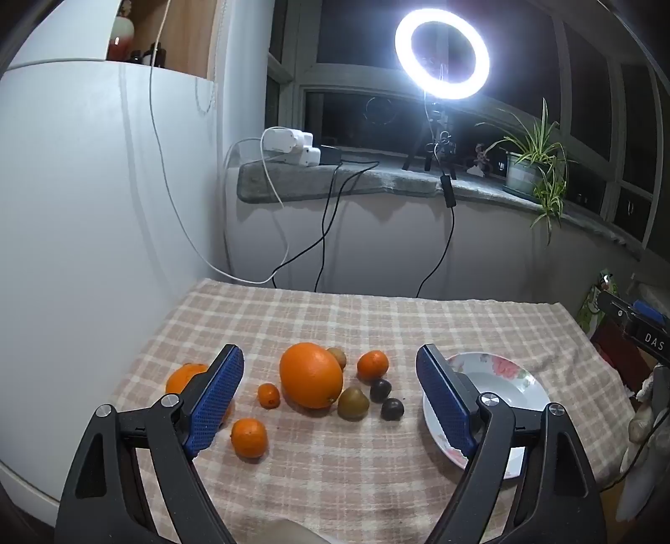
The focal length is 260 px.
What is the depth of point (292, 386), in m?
0.244
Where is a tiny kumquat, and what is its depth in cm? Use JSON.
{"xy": [268, 394], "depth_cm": 25.0}
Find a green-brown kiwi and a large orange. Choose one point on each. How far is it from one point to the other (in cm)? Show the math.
Green-brown kiwi: pixel (353, 402), depth ~ 24.2 cm
Large orange: pixel (311, 374), depth ~ 24.0 cm
Difference across the image ~ 5.4 cm
Depth difference = 24.2 - 24.0 = 0.2 cm
Distance = sqrt(difference across the image**2 + depth difference**2) = sqrt(5.4**2 + 0.2**2) = 5.4 cm
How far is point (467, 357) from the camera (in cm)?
28.6
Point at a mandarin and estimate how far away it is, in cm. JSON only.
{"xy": [248, 437], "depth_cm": 18.8}
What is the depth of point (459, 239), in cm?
54.3
